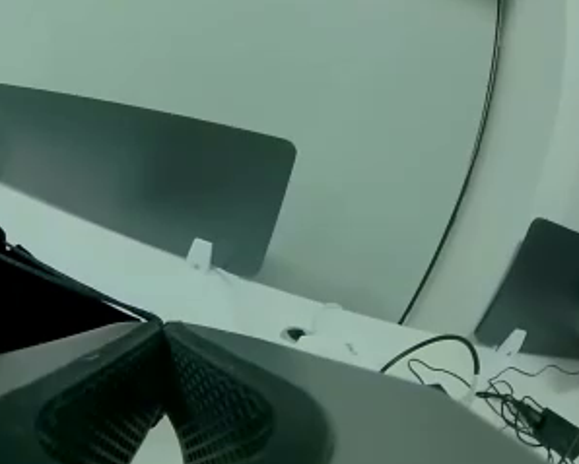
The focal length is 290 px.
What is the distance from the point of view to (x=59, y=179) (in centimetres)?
44.7

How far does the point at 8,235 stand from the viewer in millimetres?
349

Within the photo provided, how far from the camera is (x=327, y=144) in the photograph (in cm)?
68.3

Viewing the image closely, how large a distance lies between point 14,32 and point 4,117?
516 millimetres

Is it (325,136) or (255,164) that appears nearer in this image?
(255,164)

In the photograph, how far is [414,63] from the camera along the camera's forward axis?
2.034 ft

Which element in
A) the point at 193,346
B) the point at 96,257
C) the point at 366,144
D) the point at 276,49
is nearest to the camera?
the point at 193,346

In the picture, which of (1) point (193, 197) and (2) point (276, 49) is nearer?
(1) point (193, 197)

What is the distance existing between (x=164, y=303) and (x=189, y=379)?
33.9cm

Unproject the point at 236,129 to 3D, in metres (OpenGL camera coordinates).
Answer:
(-0.073, 0.151, -0.416)

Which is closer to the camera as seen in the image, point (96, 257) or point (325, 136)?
point (96, 257)

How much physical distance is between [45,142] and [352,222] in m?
0.710

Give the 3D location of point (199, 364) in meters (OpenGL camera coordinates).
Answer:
(-0.025, -0.042, -0.087)

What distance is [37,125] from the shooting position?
1.319 ft

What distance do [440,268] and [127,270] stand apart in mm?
722

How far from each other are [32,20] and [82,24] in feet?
0.758

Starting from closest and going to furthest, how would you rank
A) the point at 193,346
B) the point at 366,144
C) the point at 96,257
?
1. the point at 193,346
2. the point at 96,257
3. the point at 366,144

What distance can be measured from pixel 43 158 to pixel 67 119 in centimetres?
10.9

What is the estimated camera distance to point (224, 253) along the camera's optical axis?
49.4 cm

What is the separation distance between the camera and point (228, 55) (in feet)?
1.987

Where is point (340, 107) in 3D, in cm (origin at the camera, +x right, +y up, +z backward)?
(12.7, 27.0, -65.4)

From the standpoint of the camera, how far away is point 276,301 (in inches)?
19.82

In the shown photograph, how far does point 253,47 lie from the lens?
1.975 feet
